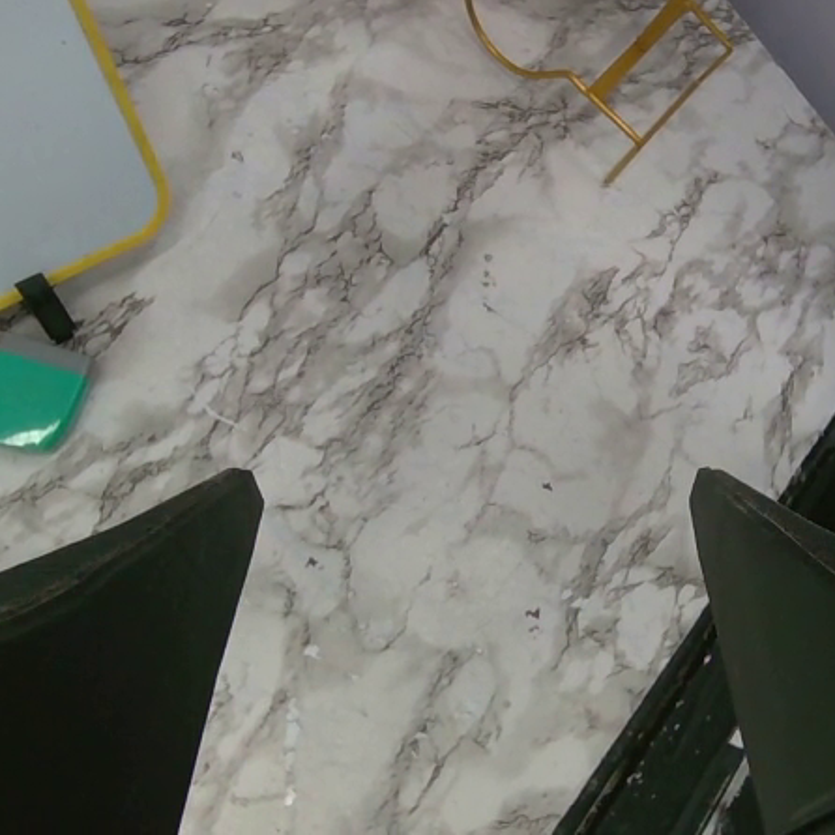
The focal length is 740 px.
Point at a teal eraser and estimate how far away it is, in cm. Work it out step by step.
Position in the image: (29, 395)
Opposite edges: (12, 446), (47, 343)
Span in the image = sqrt((47 - 12)^2 + (446 - 343)^2) = 109 px
Real span: about 5.2 cm
Depth = focal length * real span / span in the image = 740 * 5.2 / 109 = 35.3 cm
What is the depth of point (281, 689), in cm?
38.3
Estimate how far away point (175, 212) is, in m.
0.417
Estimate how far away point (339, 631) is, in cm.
40.1
